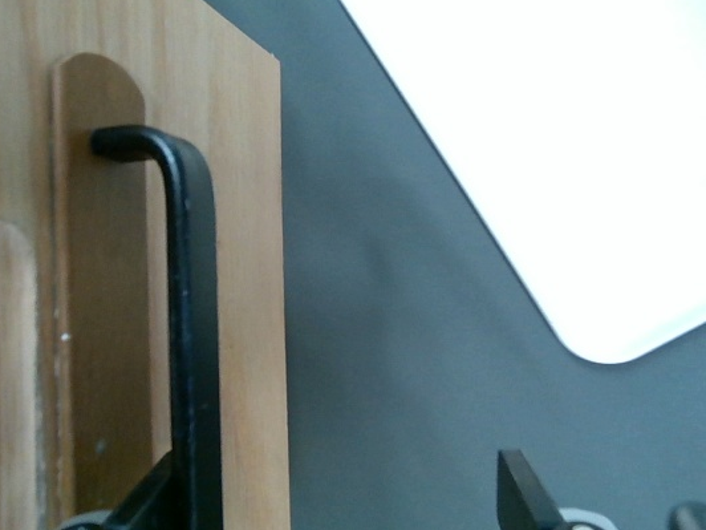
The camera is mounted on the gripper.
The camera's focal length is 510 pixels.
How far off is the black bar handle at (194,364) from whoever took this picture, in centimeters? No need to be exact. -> 12cm
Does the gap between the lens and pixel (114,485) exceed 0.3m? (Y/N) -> N
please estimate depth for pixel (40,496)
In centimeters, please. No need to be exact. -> 14cm
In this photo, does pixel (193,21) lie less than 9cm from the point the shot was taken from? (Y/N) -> N
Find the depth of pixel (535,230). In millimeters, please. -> 359mm
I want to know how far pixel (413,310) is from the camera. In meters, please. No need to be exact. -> 0.40m
